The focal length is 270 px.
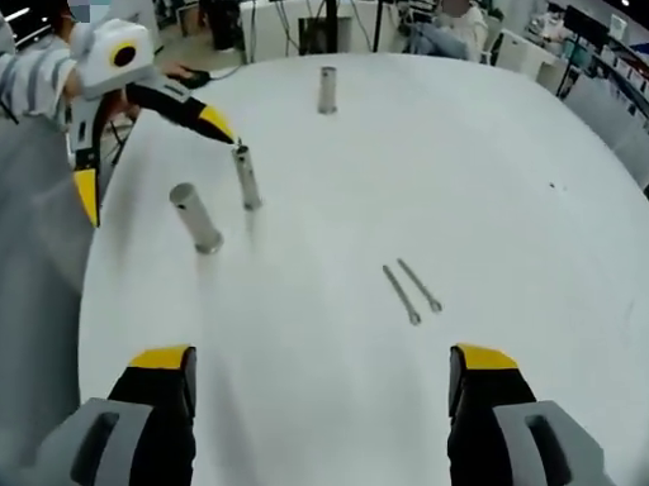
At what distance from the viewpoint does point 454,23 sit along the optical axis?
4.760ft

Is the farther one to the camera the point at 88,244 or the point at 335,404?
the point at 88,244

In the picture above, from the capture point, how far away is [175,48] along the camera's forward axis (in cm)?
295.8

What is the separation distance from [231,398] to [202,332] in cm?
5.3

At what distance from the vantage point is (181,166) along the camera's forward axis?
27.4cm

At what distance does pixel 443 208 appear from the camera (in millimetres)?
245

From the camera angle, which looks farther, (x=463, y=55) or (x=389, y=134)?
(x=463, y=55)

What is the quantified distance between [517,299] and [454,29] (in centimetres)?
236.3

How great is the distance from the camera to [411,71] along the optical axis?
17.96 inches

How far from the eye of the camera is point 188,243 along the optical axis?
216 millimetres

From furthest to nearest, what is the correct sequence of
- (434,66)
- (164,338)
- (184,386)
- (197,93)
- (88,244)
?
(434,66)
(197,93)
(88,244)
(164,338)
(184,386)

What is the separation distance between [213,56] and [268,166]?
3320mm

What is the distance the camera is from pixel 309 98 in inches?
14.25

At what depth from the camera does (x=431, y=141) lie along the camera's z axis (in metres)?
0.31

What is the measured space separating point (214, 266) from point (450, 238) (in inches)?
8.04

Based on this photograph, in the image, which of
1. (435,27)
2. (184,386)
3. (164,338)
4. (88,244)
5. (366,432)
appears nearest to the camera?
(184,386)

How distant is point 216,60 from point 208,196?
3.14m

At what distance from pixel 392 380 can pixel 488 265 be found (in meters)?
0.13

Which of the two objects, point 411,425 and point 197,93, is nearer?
point 411,425

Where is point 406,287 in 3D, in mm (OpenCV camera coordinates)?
(63, 35, 198)

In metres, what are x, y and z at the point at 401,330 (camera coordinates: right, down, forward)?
(0.055, 0.063, 0.180)

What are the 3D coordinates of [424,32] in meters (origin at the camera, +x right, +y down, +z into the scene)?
(0.757, -1.541, 1.433)

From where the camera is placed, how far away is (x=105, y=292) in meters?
0.18
